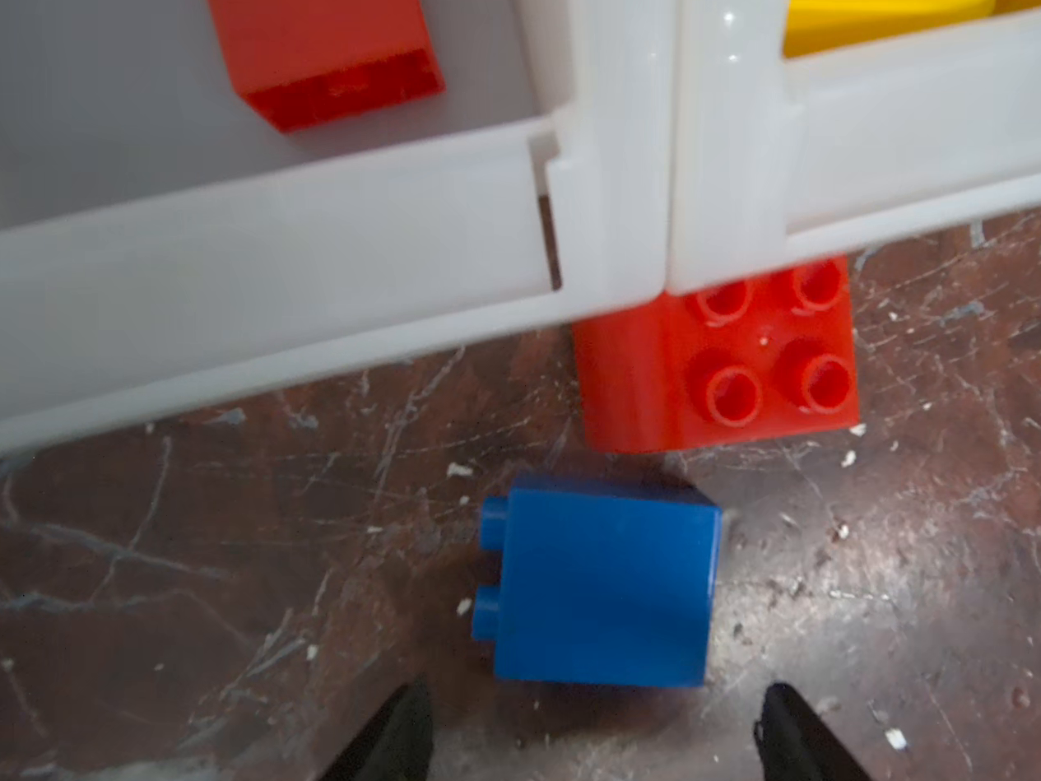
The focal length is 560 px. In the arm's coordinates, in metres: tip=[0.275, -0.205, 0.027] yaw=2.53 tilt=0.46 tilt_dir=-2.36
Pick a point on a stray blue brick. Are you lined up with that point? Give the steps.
Stray blue brick: at (595, 610)
Where the gripper would land: (588, 701)
Error right in the image ≈ 0.001 m
Error up in the image ≈ 0.016 m
Image right, in the arm's axes = (cos(yaw), sin(yaw)) = (cos(2.53), sin(2.53)) = (-0.819, 0.574)
Image up, in the arm's axes = (-sin(yaw), cos(yaw)) = (-0.574, -0.819)
Move = error right · image right + error up · image up = 0.001 · (-0.819, 0.574) + 0.016 · (-0.574, -0.819) = (-0.010, -0.013) m
Goal = tip + move = (0.275, -0.205) + (-0.010, -0.013) = (0.265, -0.218) m
Length of the move = √((-0.010)² + (-0.013)²) = 0.016 m
Lined up (within 0.02 m)? 0.016 < 0.02, so yes
